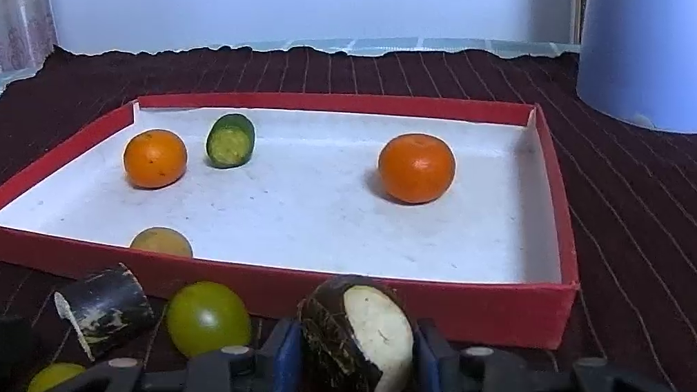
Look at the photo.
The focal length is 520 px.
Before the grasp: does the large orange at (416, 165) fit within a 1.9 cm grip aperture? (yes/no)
No
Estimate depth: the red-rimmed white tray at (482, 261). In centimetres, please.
Depth: 23.5 cm.
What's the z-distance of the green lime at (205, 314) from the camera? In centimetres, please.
17.9 cm or so.
